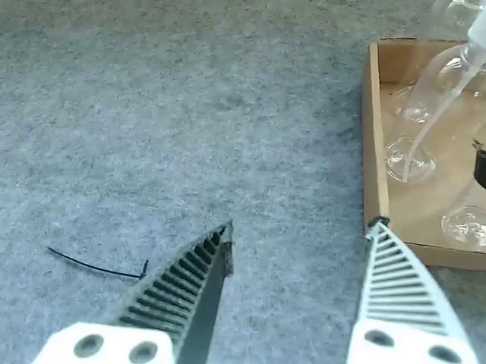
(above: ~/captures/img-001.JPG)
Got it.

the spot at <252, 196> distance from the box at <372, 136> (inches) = 3.5
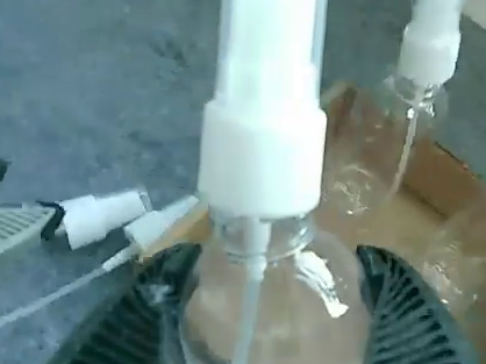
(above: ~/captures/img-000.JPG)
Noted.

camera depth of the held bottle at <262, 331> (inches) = 4.0
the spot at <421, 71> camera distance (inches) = 7.8
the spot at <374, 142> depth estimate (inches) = 9.9
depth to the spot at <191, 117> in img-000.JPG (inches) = 12.4
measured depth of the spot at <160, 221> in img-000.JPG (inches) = 10.2
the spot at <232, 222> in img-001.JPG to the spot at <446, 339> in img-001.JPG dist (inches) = 6.9
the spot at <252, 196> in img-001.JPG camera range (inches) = 9.7
